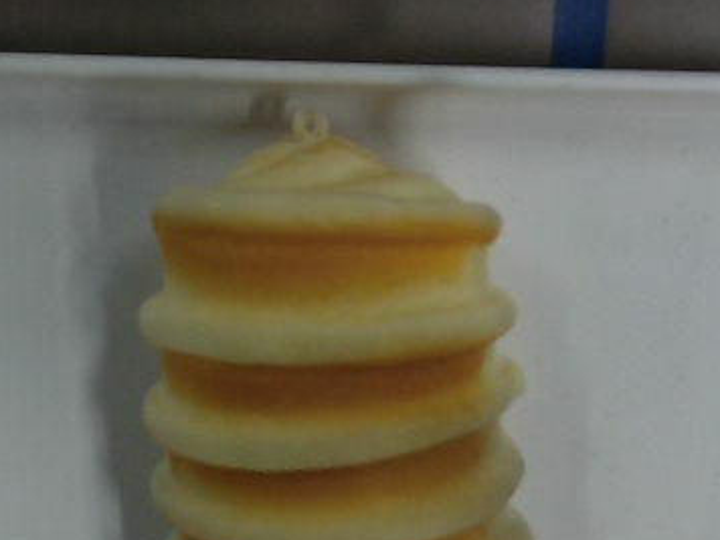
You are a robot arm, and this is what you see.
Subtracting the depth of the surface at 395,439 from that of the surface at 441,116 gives 30 mm.
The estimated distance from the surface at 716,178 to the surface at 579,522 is 76 mm.
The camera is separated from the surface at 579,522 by 200 mm.
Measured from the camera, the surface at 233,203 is 141 mm away.
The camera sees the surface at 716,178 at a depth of 180 mm.
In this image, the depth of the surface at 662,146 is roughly 178 mm.
